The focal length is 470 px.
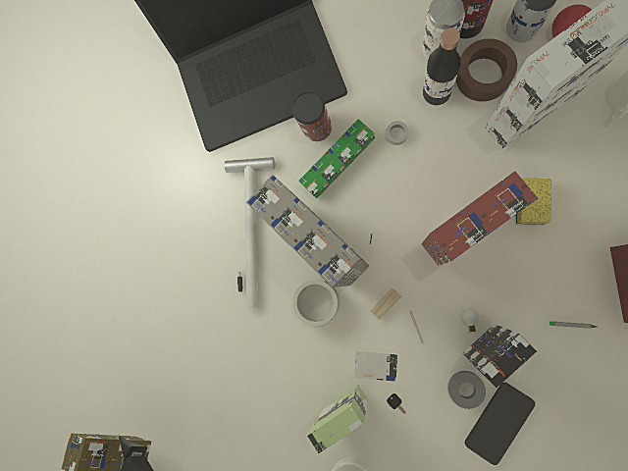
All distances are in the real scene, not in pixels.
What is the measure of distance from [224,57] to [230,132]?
18.1 cm

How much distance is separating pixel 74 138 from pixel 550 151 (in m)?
1.087

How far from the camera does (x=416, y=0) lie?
1.033 m

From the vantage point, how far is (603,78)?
95.3 centimetres

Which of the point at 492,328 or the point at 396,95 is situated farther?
the point at 396,95

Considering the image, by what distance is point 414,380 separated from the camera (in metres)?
0.955

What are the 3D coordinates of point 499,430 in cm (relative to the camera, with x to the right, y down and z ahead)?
(36.3, 38.0, 91.2)

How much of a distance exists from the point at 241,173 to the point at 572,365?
0.789 metres

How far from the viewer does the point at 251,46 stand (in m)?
1.072

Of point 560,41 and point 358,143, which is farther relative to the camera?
point 358,143

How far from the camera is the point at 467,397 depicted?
3.036ft

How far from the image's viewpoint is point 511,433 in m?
0.908

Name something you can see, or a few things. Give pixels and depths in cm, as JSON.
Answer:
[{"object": "box", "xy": [339, 419], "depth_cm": 80.2}, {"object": "hammer", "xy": [250, 219], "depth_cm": 101.8}, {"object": "jar", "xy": [441, 21], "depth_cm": 86.4}, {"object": "phone", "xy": [499, 423], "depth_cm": 91.3}]

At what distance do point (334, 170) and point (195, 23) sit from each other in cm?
45.2

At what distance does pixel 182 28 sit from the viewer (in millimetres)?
1036

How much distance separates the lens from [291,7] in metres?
1.055

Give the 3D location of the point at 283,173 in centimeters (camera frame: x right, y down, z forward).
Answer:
(-6.9, -13.9, 104.3)
